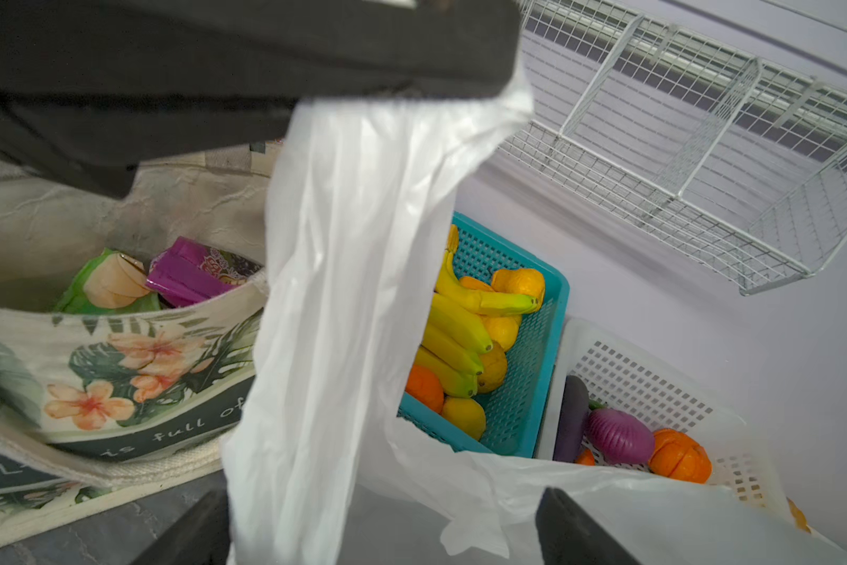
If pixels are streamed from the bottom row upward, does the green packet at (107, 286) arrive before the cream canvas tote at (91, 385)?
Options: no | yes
no
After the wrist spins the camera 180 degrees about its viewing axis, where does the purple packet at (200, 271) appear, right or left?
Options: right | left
right
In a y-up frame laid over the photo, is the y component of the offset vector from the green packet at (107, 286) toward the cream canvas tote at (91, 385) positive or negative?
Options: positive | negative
negative
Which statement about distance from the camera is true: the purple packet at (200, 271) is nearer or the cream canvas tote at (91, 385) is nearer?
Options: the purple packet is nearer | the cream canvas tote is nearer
the cream canvas tote is nearer
